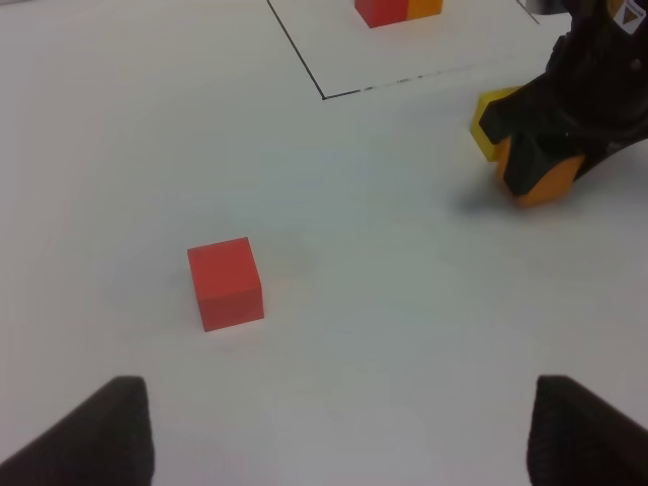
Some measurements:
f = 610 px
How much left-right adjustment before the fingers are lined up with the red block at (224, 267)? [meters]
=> left: 0.068 meters
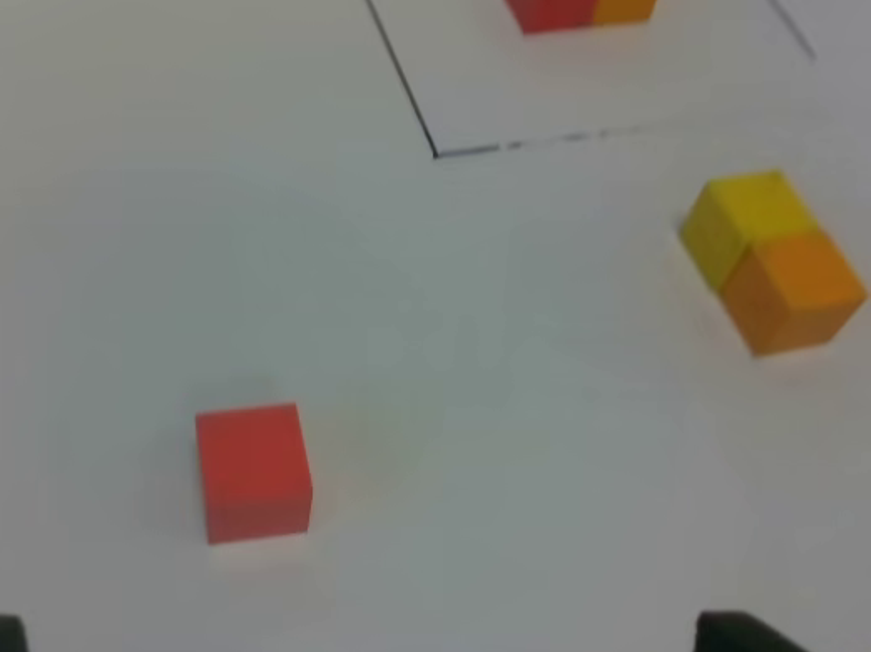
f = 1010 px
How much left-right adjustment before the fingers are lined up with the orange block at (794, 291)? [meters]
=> right: 0.193 meters
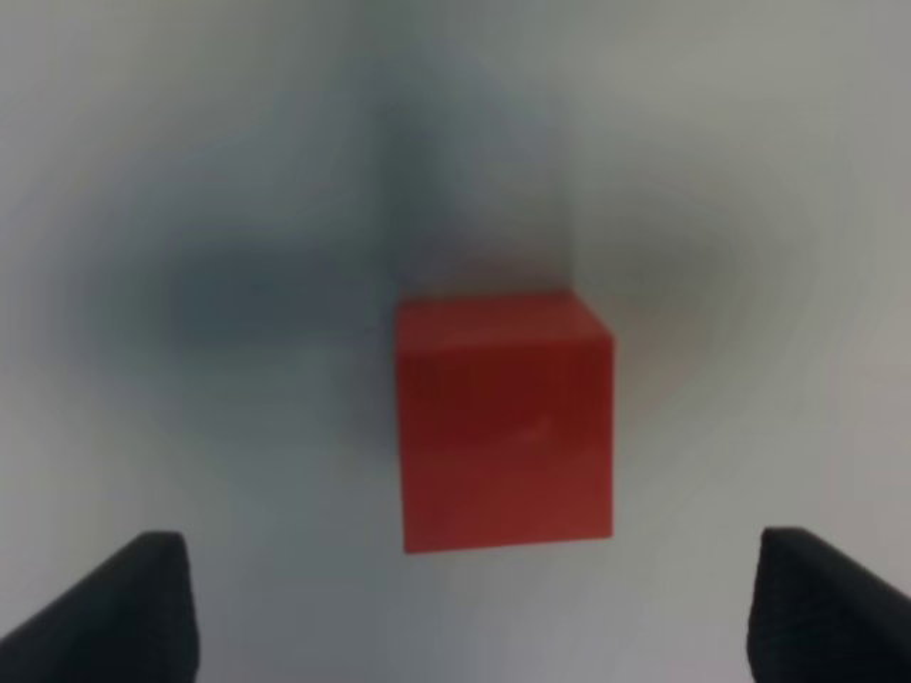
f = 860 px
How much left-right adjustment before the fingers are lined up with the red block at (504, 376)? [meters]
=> right: 0.004 meters
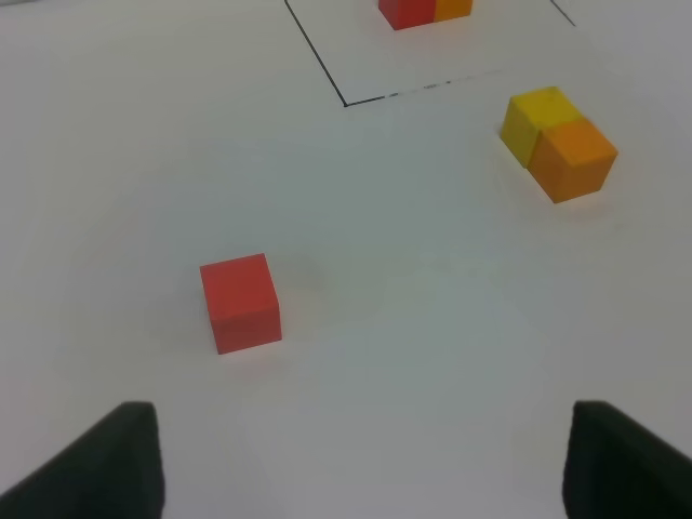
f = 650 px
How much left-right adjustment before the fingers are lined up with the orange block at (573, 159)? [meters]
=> right: 0.152 meters
